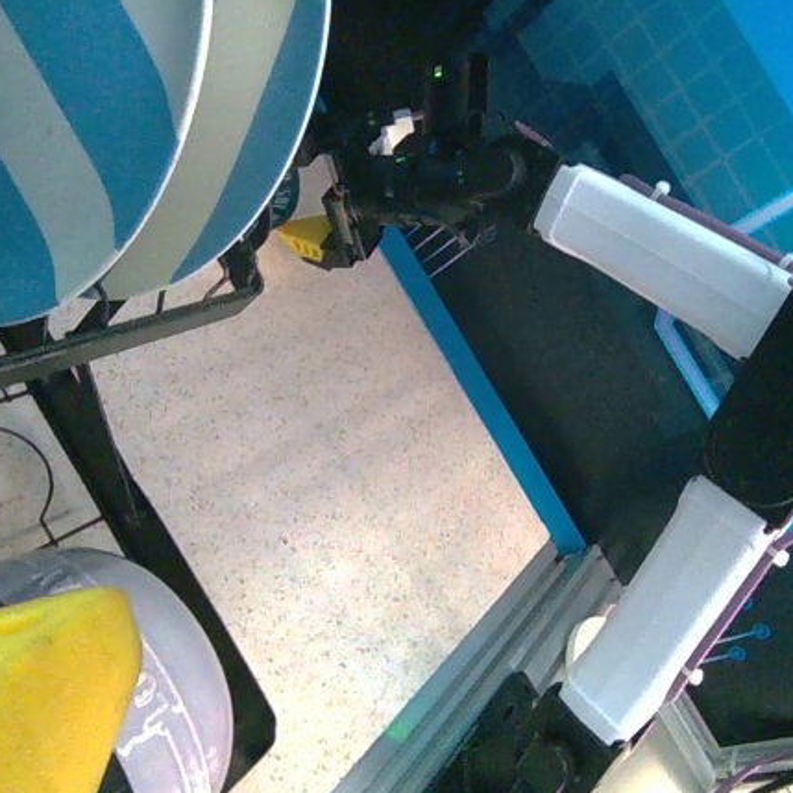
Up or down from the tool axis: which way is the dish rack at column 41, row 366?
down
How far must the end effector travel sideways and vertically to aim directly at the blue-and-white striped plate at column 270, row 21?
left by 6.9 cm; up by 6.8 cm
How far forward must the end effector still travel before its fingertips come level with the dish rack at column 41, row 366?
roughly 13.3 cm
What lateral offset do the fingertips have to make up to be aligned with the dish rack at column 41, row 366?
left by 14.5 cm
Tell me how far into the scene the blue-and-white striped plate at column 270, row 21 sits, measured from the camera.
roughly 21.7 cm
